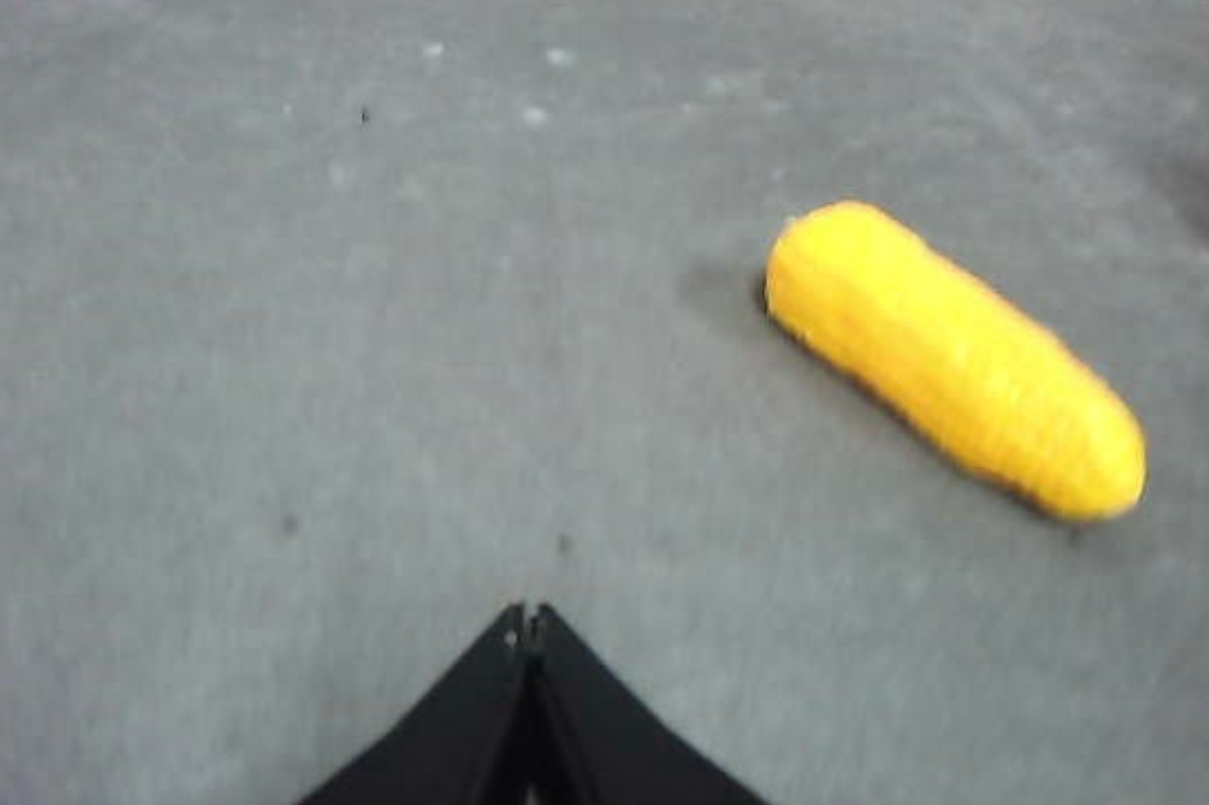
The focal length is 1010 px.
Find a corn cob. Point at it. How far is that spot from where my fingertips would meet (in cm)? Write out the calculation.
Where the fingertips would meet: at (527, 638), depth ≈ 13.3 cm
Corn cob: at (956, 361), depth ≈ 29.3 cm
Forward = object depth − fingertip depth = 29.3 − 13.3 = 16.0 cm
Right of the fingertips ≈ 12.4 cm
Down from the fingertips ≈ -4.8 cm
Distance = √(forward² + right² + down²) = √(16.0² + 12.4² + (-4.8)²) = 20.8 cm
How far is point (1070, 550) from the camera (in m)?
0.28
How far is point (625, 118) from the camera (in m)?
0.47
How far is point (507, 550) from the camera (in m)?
0.27
